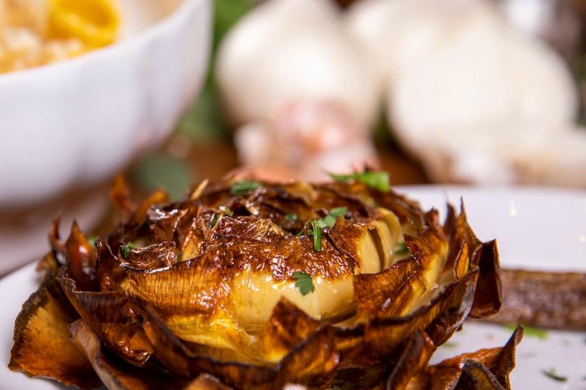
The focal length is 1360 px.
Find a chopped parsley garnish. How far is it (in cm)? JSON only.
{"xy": [367, 179], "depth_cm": 31.1}
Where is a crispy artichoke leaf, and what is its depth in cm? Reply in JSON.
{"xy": [247, 375], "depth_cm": 25.0}
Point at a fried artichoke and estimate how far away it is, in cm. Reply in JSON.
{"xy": [271, 312], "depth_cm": 26.0}
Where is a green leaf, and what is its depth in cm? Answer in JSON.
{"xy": [163, 174], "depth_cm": 47.8}
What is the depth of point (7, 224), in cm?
37.8
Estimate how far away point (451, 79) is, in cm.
50.3
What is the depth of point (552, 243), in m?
0.356
